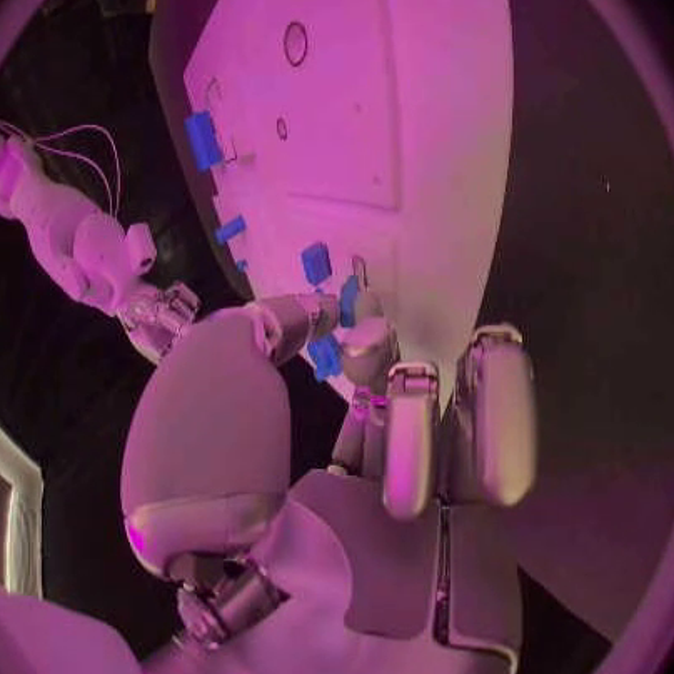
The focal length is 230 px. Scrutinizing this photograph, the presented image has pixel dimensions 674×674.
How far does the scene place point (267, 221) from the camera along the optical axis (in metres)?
0.224

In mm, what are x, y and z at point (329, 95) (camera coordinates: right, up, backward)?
(-2, 106, -99)

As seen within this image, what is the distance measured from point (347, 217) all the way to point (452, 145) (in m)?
0.078

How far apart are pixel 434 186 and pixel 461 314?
2.20 inches

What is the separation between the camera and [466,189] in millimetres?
82

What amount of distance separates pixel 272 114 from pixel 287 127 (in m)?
0.020

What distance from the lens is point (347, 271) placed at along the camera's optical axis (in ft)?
0.555

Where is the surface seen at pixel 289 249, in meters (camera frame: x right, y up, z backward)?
(-0.047, 0.071, -0.221)

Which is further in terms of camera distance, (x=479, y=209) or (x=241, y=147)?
(x=241, y=147)

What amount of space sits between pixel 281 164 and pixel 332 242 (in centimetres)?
6.8

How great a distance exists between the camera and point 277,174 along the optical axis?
6.67 inches

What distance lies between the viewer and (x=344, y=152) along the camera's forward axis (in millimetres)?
115

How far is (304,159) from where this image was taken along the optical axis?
139mm

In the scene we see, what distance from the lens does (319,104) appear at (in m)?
0.106

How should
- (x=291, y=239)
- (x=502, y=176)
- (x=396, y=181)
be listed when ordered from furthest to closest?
(x=291, y=239) → (x=396, y=181) → (x=502, y=176)

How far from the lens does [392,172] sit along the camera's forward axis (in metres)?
0.102

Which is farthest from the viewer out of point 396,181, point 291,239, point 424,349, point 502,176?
point 291,239

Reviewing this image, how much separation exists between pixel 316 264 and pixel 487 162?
0.127 metres

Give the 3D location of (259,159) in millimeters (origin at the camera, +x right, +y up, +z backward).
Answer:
(-69, 131, -177)

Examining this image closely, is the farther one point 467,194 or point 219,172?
point 219,172

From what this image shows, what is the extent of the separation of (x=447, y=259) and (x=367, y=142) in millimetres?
63

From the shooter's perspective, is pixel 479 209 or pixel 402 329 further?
pixel 402 329

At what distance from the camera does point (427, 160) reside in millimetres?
87
